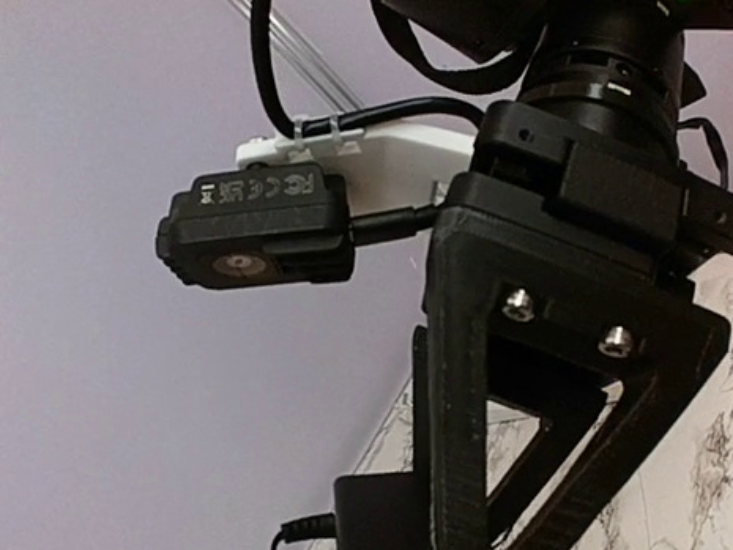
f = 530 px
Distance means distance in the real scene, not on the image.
How far does the spot at pixel x=489, y=194 sit from the spot at pixel x=24, y=536?
around 688 mm
Does the gap between the lens and the spot at pixel x=49, y=246 exceed 980 mm? Write 1 for yes and 0 for no.
0
Report the depth value at the spot at pixel x=489, y=194.
around 103 mm
Which object has the greater depth, the spot at pixel x=535, y=35 or the spot at pixel x=372, y=32?
the spot at pixel x=372, y=32
quick check: the spot at pixel x=569, y=106 or the spot at pixel x=24, y=536 closer to cam?
the spot at pixel x=569, y=106
Please report the distance between the lens and the spot at pixel x=375, y=90.
around 813 mm
Estimate the distance that separates the spot at pixel x=375, y=90 and the spot at pixel x=49, y=246.
around 528 mm
